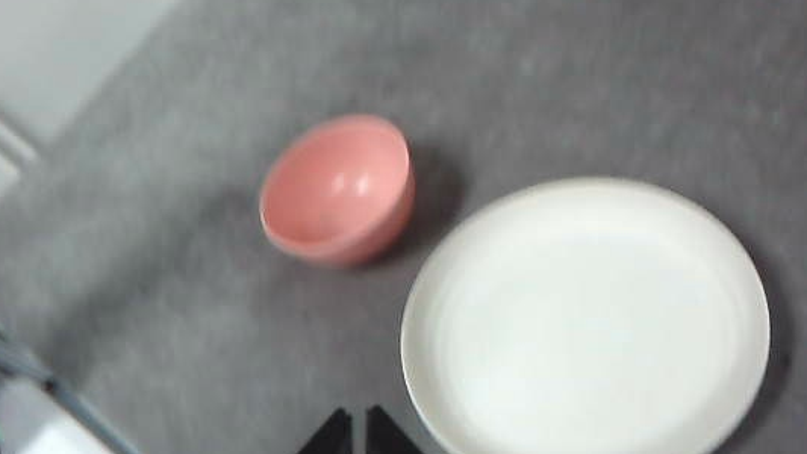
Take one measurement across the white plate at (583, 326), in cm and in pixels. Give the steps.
True span ≈ 20.1 cm
Edges: (401, 338), (768, 338)
Apparent span = 768 − 401 = 367 px
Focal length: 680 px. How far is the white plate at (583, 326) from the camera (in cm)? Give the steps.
Distance = focal length × true span ÷ apparent span = 680 × 20.1 ÷ 367 = 37.2 cm
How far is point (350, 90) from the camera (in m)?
0.628
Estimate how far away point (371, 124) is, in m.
0.508
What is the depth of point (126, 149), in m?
0.741
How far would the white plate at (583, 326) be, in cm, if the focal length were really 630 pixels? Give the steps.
Distance = focal length × true span ÷ apparent span = 630 × 20.1 ÷ 367 = 34.5 cm
